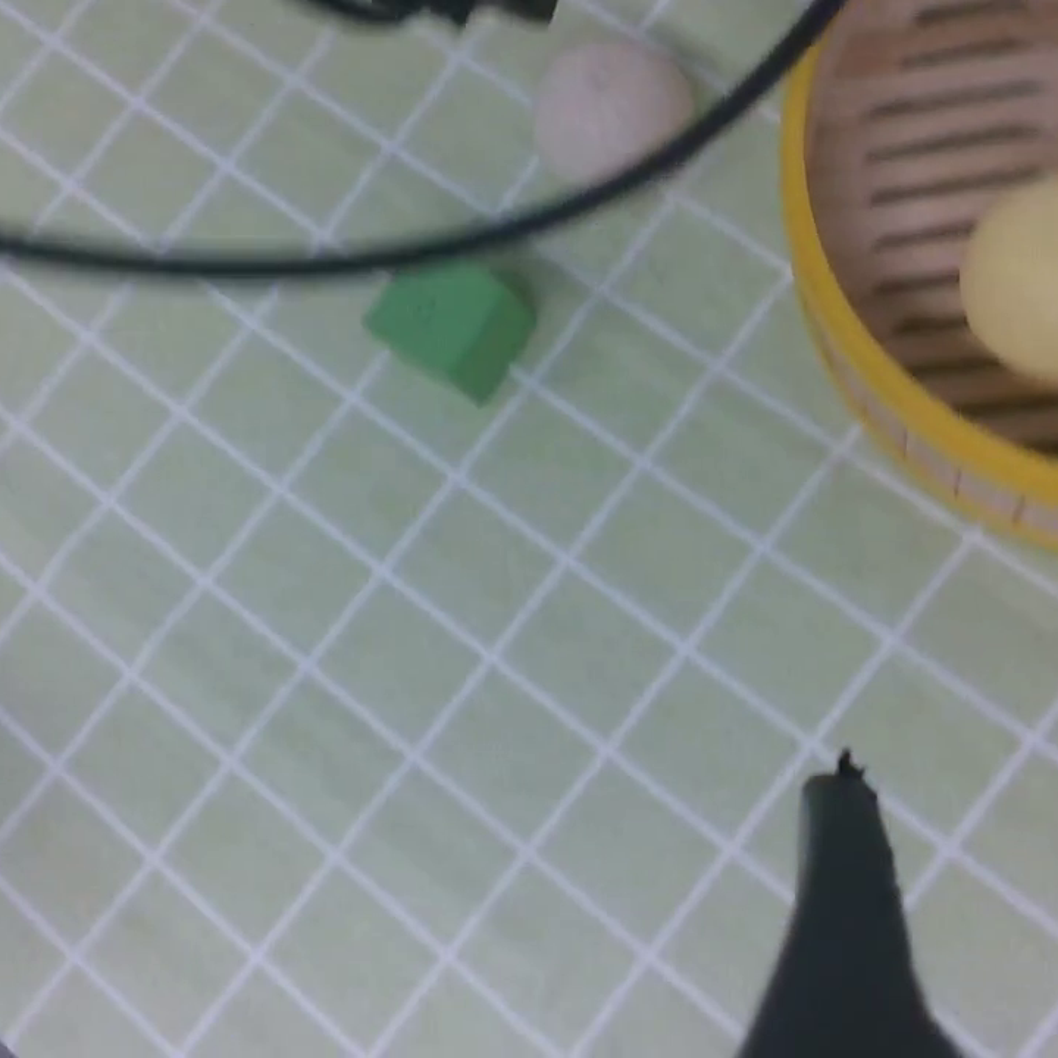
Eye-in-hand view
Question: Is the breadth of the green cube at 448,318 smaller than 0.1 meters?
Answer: Yes

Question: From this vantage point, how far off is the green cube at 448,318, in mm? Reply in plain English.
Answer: Relative to the camera, the green cube at 448,318 sits at a depth of 407 millimeters.

